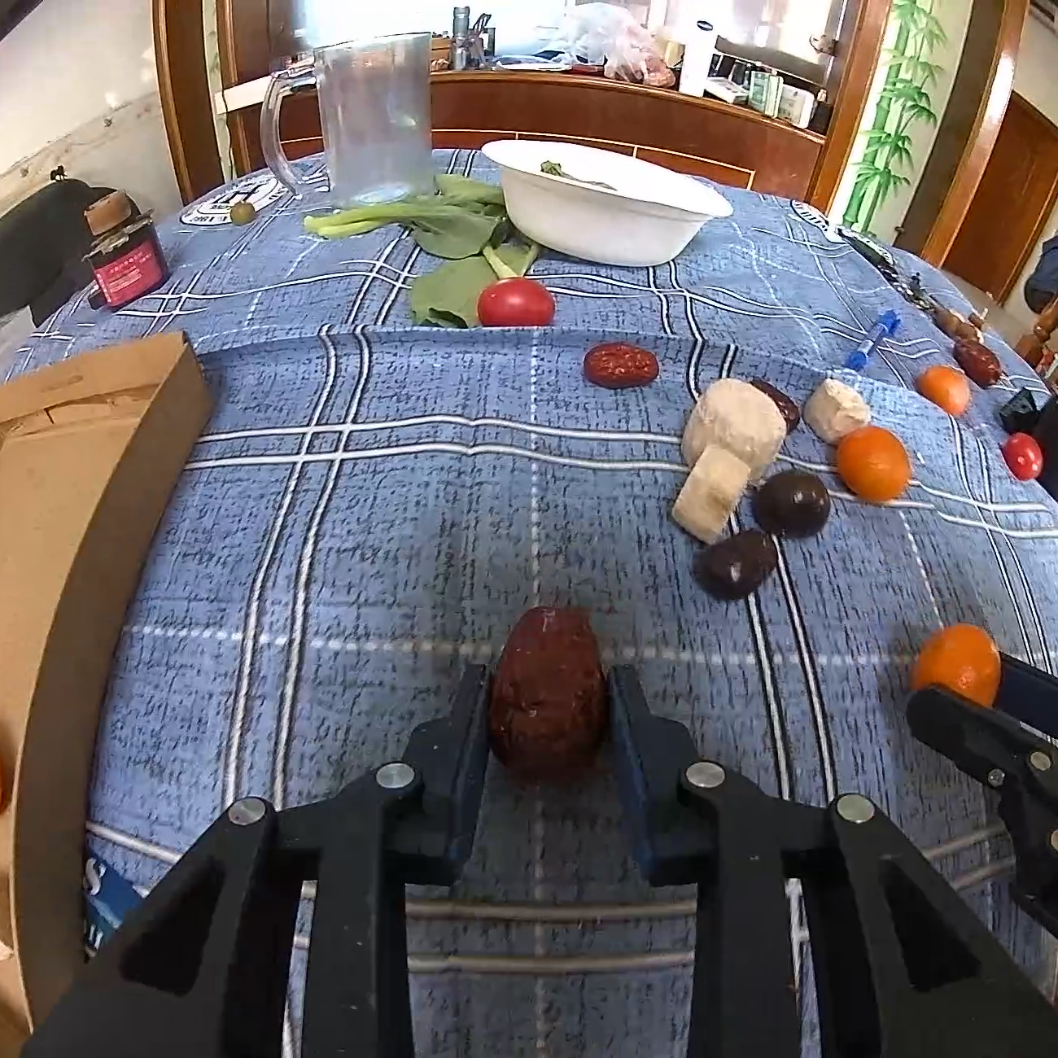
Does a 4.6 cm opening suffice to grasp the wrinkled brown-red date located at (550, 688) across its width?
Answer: yes
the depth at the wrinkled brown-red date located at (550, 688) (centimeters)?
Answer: around 10.4 cm
